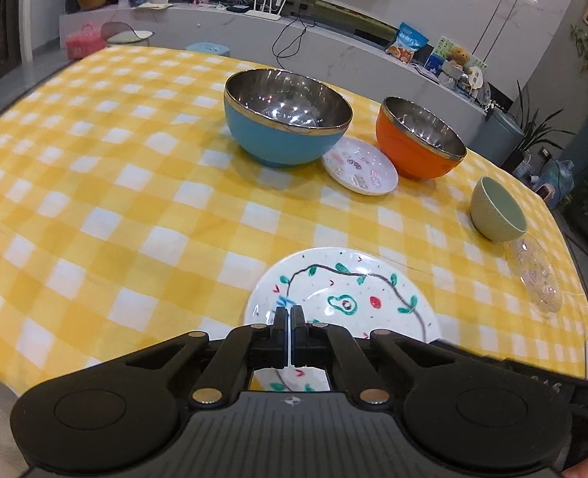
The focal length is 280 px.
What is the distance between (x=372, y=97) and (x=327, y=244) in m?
1.573

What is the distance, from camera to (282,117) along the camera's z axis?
0.923 feet

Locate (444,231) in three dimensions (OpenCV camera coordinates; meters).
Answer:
(0.179, -0.009, 0.304)

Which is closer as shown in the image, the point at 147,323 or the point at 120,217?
the point at 147,323

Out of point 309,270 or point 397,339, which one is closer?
point 397,339

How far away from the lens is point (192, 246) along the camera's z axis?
20.5cm

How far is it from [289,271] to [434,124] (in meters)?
0.311

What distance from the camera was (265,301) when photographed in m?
0.184

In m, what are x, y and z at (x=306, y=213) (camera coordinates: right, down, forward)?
(0.011, -0.023, 0.257)

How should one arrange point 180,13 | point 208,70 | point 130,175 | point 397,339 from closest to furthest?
point 397,339 → point 130,175 → point 208,70 → point 180,13

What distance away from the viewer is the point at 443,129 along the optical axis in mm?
344

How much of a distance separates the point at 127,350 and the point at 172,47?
1.858m

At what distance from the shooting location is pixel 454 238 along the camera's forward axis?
30.3 cm

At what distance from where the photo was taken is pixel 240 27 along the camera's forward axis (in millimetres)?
1258

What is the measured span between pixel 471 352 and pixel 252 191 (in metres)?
0.256

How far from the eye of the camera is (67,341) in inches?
5.25

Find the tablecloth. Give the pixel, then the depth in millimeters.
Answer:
(119,219), 198 millimeters

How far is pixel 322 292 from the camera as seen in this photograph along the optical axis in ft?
0.668
